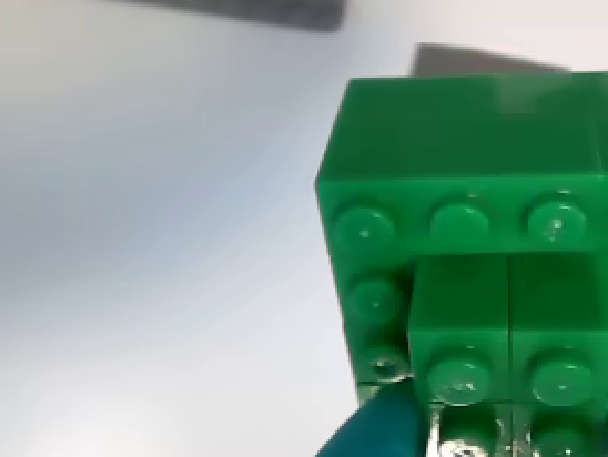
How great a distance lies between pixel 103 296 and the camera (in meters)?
0.23

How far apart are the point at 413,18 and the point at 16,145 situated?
0.10 metres

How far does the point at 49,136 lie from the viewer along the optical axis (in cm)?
20.1

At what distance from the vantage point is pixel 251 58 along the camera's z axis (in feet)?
0.64

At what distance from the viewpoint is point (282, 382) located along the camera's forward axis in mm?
264

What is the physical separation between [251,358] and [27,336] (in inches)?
2.45

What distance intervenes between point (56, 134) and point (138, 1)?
0.128ft

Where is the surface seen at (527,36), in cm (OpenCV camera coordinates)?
(6.0, -5.2, 20.3)

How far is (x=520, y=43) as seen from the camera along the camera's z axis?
203 mm

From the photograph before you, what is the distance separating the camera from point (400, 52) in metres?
0.20

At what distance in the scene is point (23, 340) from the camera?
235 millimetres

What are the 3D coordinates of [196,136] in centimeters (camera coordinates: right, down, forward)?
(-2.6, -2.3, 20.6)

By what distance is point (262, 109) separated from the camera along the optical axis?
0.20 meters

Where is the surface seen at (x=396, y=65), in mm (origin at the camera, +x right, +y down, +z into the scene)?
(24, -43, 202)

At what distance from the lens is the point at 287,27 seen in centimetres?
19.3

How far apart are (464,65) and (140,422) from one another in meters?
0.15

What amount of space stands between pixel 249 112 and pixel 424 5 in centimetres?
5.2
